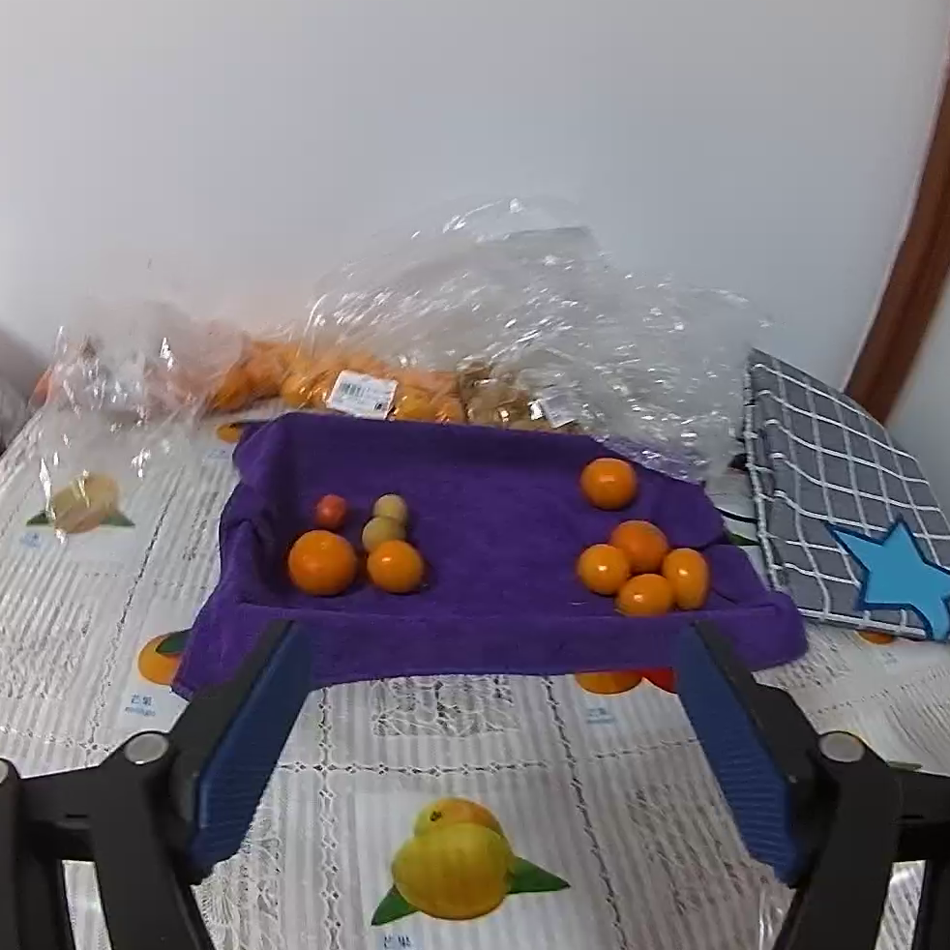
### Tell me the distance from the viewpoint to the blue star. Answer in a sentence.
The z-distance from the camera to the blue star is 42.3 centimeters.

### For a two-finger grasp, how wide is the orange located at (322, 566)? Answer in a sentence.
The estimated width of the orange located at (322, 566) is 4.1 centimeters.

